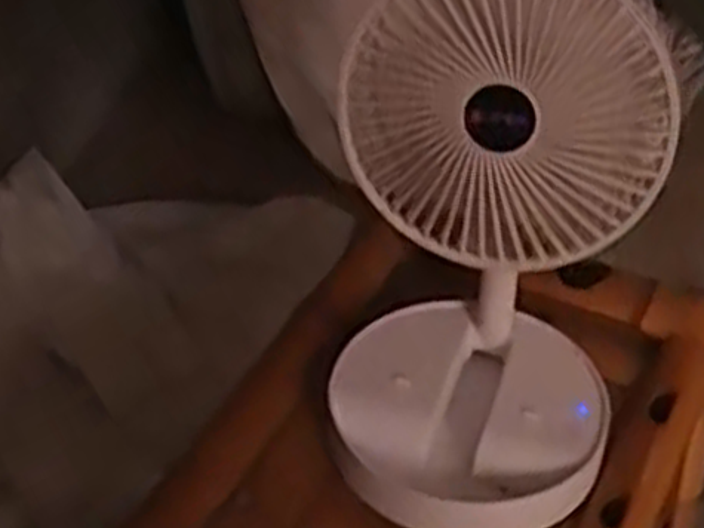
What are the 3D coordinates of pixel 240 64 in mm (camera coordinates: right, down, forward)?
(-128, -229, 1299)

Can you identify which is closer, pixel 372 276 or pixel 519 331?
pixel 519 331

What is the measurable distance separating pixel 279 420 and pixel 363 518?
0.273 ft

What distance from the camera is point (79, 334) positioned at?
108.0 cm

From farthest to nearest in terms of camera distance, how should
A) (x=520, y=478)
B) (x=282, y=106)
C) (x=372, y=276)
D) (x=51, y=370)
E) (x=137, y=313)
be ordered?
(x=282, y=106) > (x=137, y=313) > (x=51, y=370) > (x=372, y=276) > (x=520, y=478)

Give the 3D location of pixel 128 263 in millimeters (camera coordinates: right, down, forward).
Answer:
(-224, -1, 1138)

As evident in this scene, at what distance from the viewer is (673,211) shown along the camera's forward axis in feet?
4.07

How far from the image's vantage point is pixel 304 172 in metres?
1.33

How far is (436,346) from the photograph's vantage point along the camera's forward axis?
2.320ft

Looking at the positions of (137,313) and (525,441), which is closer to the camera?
(525,441)

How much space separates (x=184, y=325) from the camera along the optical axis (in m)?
1.16

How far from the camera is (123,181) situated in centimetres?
138.8

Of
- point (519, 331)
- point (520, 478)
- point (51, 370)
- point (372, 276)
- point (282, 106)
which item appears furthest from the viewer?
point (282, 106)

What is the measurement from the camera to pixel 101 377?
1113 mm

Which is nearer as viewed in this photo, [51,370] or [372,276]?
[372,276]

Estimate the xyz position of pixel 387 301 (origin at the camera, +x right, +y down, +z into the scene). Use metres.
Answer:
(0.023, 0.024, 0.740)

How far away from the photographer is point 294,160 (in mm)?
1329

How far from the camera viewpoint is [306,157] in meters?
1.32

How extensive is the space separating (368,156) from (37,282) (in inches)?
23.05

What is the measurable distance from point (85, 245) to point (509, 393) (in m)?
0.56

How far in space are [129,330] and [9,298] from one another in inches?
4.95

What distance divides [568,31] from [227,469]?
329 mm

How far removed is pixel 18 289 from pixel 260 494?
473 mm
